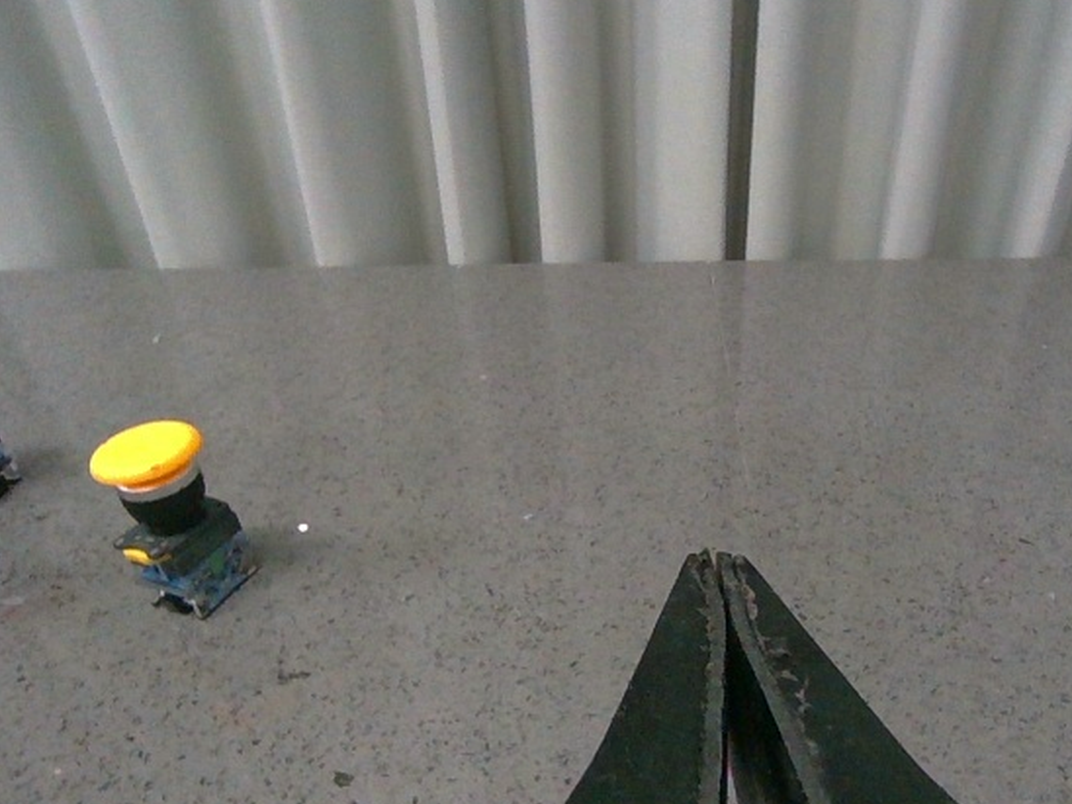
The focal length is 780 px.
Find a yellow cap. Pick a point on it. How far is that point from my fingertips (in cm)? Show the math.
Where the fingertips would meet: pixel (685, 577), depth ≈ 10.0 cm
Yellow cap: pixel (143, 456), depth ≈ 29.4 cm
Forward = object depth - fingertip depth = 29.4 - 10.0 = 19.4 cm
Right of the fingertips ≈ -19.1 cm
Down from the fingertips ≈ -0.2 cm
Straight-line distance = √(forward² + right² + down²) = √(19.4² + (-19.1)² + (-0.2)²) = 27.2 cm
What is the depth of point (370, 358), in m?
0.522
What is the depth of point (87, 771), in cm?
26.3
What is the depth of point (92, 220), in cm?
70.0
